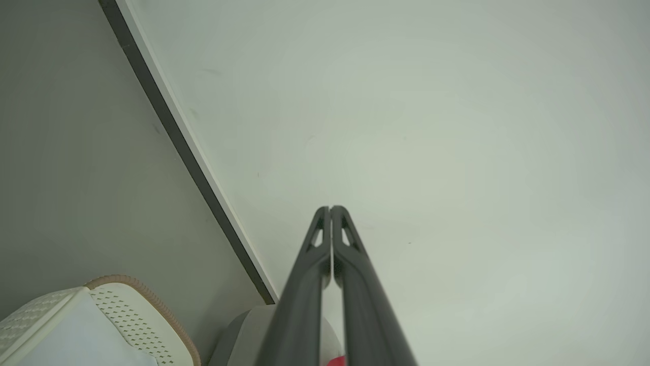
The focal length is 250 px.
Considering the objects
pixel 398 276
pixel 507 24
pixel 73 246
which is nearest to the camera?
pixel 73 246

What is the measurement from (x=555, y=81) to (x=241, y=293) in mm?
1059

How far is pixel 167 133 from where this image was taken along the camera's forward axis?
25.94 inches

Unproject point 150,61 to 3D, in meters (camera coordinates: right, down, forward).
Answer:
(-0.406, -0.312, 0.554)

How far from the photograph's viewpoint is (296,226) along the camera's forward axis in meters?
0.790

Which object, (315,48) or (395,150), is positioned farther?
(395,150)

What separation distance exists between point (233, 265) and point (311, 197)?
38.0 centimetres

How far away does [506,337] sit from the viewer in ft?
3.291

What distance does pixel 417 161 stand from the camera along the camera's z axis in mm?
645

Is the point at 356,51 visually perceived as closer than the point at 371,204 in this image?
Yes

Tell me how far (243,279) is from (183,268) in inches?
11.14

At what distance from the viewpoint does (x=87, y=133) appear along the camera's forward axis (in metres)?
0.461

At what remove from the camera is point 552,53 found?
492 millimetres

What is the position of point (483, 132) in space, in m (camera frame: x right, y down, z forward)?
(0.387, -0.154, 0.592)

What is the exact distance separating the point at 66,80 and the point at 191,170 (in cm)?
32.4

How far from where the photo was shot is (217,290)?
0.752 m

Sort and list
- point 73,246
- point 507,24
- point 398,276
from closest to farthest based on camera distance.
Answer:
1. point 73,246
2. point 507,24
3. point 398,276

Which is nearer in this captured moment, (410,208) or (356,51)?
(356,51)

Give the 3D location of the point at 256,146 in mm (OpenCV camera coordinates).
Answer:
(-183, -130, 657)

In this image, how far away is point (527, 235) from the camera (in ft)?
2.388

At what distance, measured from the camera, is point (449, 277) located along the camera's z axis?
849 millimetres

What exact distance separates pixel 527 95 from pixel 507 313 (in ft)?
2.698

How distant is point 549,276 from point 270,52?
43.13 inches
